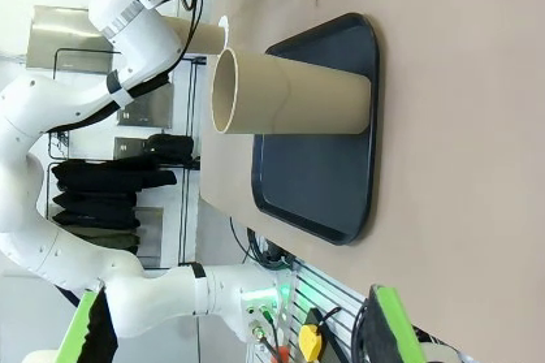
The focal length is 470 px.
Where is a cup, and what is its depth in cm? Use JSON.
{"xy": [265, 94], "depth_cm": 43.2}
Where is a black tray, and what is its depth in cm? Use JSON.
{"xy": [311, 178], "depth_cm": 61.4}
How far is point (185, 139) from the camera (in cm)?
424.3
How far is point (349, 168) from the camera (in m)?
0.52
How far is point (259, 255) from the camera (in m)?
1.03
